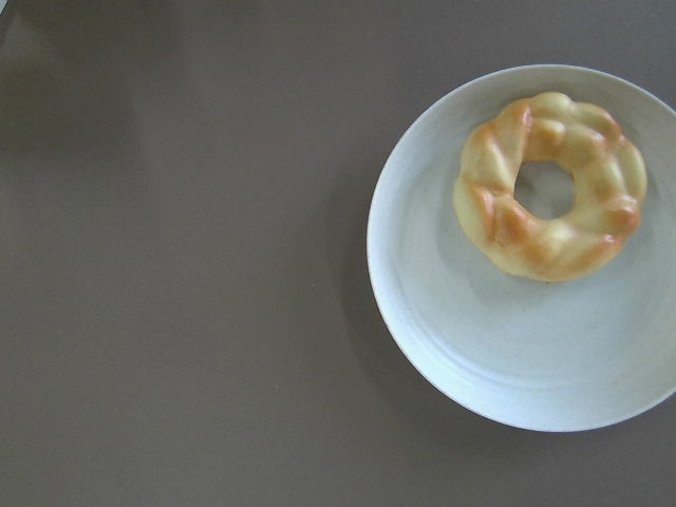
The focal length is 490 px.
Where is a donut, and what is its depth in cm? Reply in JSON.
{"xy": [543, 127], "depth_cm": 27.0}
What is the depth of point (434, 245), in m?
0.289
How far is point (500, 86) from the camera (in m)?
0.280
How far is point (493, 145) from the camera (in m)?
0.270
